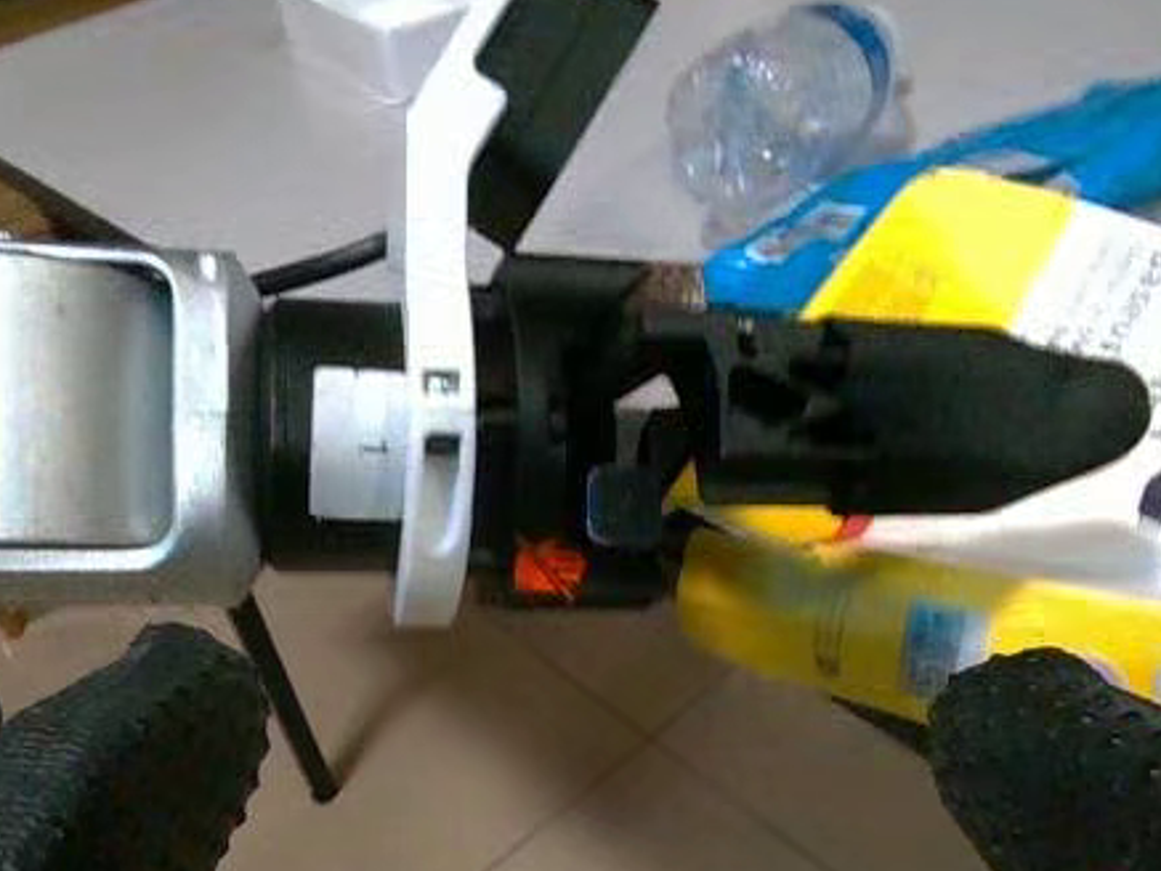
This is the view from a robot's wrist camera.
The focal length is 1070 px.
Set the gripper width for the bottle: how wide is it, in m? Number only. 0.050
